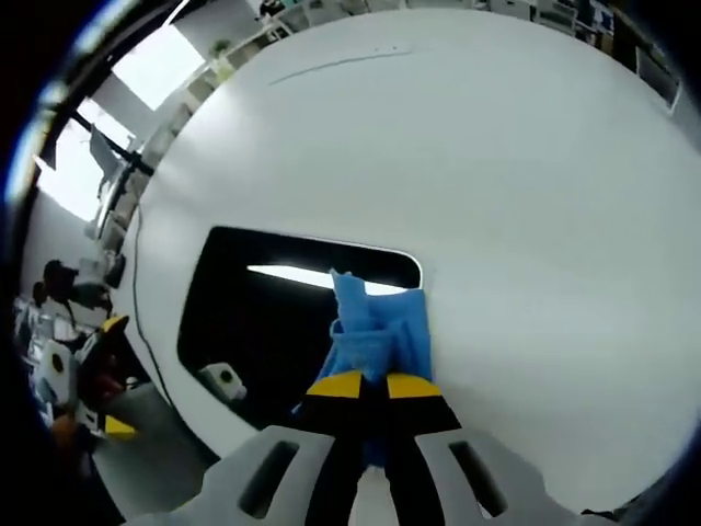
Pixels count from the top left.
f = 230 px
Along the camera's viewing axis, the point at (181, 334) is 0.19 metres out.
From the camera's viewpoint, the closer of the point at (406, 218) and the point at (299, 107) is the point at (406, 218).
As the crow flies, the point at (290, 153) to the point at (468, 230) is 0.20 metres.
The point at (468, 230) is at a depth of 0.15 metres.
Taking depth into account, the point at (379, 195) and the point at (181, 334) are 0.26 metres apart.
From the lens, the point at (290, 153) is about 0.22 metres away.
